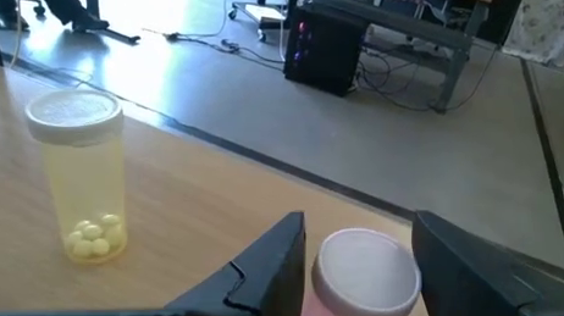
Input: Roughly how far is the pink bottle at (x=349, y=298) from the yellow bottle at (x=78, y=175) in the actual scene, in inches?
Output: About 3.9 inches, straight-line.
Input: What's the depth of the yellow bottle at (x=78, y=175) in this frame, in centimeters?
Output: It's about 12.9 centimeters away.
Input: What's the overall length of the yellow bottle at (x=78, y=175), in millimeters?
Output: That's around 63 millimeters.
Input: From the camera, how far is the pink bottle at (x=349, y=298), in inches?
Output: Approximately 3.5 inches.
